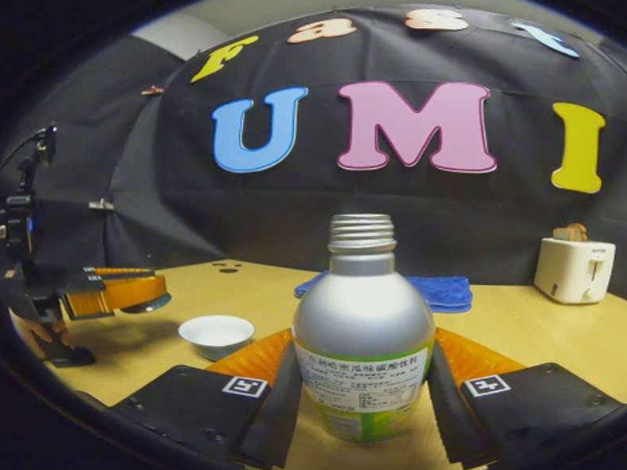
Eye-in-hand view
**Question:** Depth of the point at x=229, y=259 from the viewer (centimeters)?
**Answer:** 79.6

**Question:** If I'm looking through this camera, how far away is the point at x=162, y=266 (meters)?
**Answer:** 0.708

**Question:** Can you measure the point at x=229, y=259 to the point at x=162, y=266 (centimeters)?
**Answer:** 27.1

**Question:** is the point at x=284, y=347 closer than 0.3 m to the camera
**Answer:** yes

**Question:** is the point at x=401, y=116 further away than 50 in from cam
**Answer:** no

